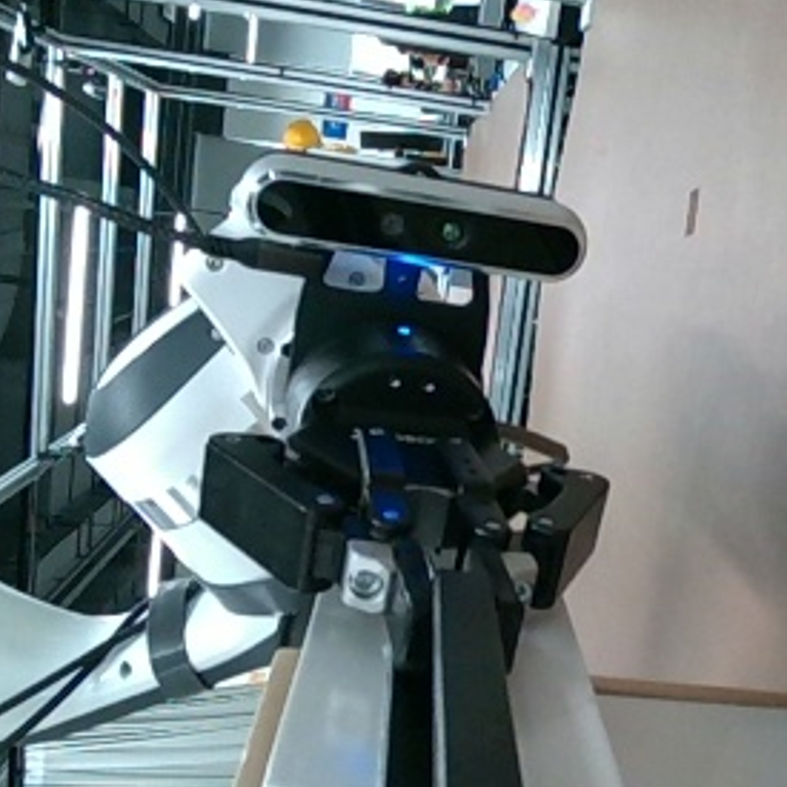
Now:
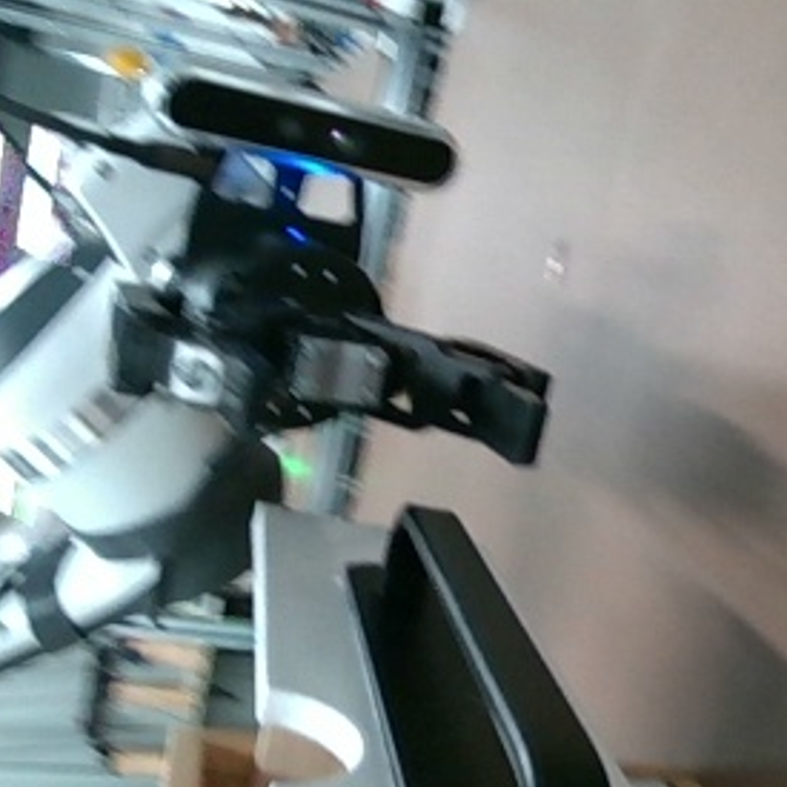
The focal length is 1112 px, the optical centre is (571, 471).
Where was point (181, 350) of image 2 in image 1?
moved
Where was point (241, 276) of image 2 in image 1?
moved
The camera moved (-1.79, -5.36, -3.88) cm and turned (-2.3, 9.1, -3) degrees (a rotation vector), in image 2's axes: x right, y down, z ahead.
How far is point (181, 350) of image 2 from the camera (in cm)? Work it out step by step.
Same point in image 1: it moved, so can't triangulate
Depth ≈ 39.0 cm
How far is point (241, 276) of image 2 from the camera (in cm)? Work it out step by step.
Same point in image 1: it moved, so can't triangulate
Depth ≈ 39.0 cm
